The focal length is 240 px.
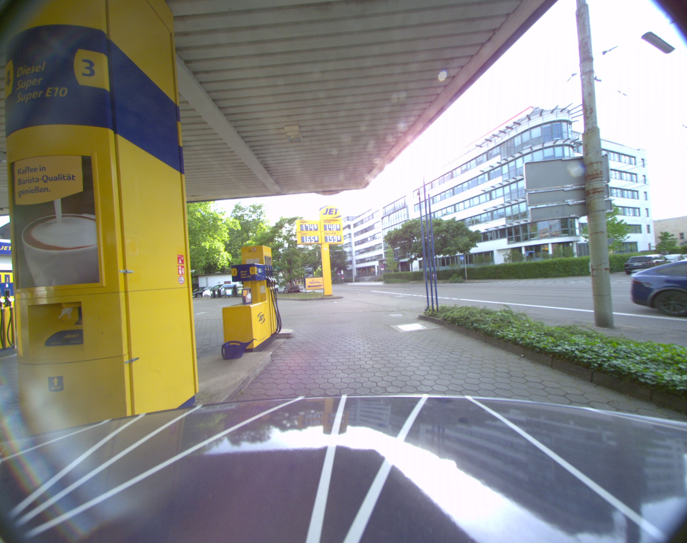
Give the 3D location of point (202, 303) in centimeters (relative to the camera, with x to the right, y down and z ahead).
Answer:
(-1346, 273, 2276)

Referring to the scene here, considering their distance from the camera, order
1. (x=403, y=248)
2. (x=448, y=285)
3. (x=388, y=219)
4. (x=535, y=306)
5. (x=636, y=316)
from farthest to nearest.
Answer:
(x=388, y=219), (x=403, y=248), (x=448, y=285), (x=535, y=306), (x=636, y=316)

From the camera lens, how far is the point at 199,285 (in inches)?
1393

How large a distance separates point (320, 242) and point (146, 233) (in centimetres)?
1858

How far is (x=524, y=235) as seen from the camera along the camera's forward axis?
130 ft

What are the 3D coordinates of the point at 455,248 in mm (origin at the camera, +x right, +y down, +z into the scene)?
(13627, -3227, 29683)

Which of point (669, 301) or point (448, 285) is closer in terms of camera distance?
point (669, 301)

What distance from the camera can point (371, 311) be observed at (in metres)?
12.3

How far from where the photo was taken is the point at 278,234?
28146 millimetres

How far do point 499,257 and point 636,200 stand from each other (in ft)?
104

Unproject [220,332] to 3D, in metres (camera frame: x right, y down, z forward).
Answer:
(-2.35, 1.10, 4.56)

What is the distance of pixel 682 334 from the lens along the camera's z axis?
5.86 meters

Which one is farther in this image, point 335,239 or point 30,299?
point 335,239

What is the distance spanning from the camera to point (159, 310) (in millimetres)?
2358

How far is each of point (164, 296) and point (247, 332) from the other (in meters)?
2.35

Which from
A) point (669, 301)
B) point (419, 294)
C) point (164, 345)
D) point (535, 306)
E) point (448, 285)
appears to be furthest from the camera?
point (448, 285)

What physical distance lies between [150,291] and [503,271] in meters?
32.6

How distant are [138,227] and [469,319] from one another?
6667mm

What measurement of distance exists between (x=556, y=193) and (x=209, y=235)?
1708 inches

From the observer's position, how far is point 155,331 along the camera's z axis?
2292 mm

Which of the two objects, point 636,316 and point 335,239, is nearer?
point 636,316

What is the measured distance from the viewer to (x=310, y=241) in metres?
20.4

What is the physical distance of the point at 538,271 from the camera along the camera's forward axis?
81.8 feet
